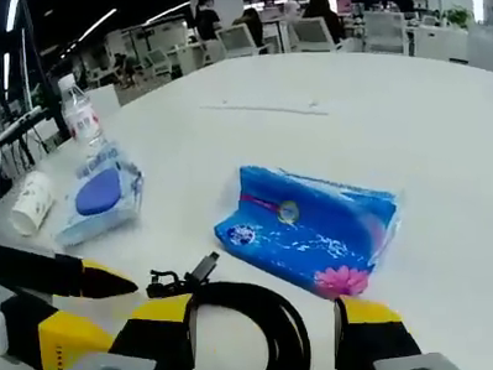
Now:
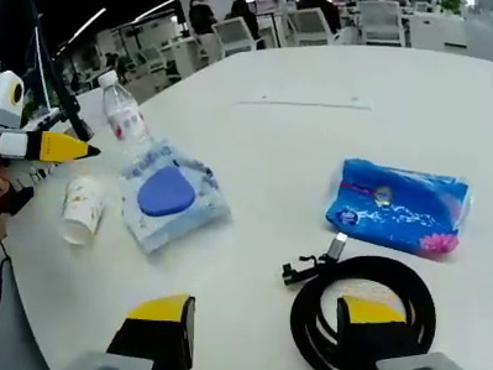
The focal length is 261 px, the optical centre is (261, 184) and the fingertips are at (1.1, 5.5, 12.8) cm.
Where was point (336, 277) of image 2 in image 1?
[202, 301]
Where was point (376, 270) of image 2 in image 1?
[244, 301]
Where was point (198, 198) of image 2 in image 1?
[120, 200]
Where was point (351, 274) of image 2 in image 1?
[217, 300]
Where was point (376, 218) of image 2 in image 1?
[273, 239]
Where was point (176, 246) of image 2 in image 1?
[89, 246]
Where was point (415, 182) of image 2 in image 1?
[328, 198]
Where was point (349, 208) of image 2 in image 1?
[246, 224]
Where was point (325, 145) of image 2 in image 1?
[265, 151]
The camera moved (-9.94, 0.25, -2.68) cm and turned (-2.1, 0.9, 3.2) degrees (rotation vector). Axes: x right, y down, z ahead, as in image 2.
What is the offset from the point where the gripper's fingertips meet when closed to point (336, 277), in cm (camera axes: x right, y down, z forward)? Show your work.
Same point in image 1: (202, 301)
Lens distortion: too large to triangulate
Depth by eye ≈ 18.9 cm
Right of the camera ≈ 5.9 cm
Down from the camera ≈ 7.3 cm
From the fingertips = (right, down, depth) − fingertips = (5.9, 7.3, 18.9) − (1.1, 5.5, 12.8) = (4.8, 1.8, 6.1) cm
Between the fingers? no
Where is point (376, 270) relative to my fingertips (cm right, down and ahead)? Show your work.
Same point in image 1: (244, 301)
Lens distortion: too large to triangulate
Depth by eye ≈ 18.6 cm
Right of the camera ≈ 9.1 cm
Down from the camera ≈ 6.8 cm
From the fingertips = (right, down, depth) − fingertips = (9.1, 6.8, 18.6) − (1.1, 5.5, 12.8) = (8.0, 1.3, 5.8) cm
Between the fingers? no
